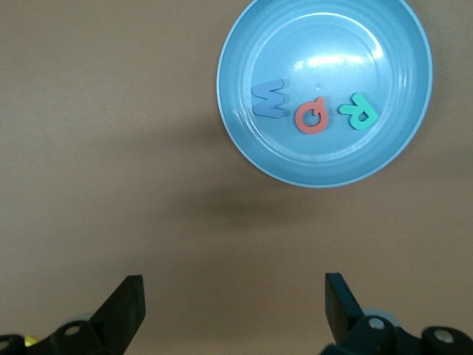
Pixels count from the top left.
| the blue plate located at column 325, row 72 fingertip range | 21.8 cm. |
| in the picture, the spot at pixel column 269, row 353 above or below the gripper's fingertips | Below. |
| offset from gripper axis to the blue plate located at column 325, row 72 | 8.1 cm right; 13.4 cm up. |
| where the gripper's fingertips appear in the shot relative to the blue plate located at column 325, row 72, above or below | Below. |
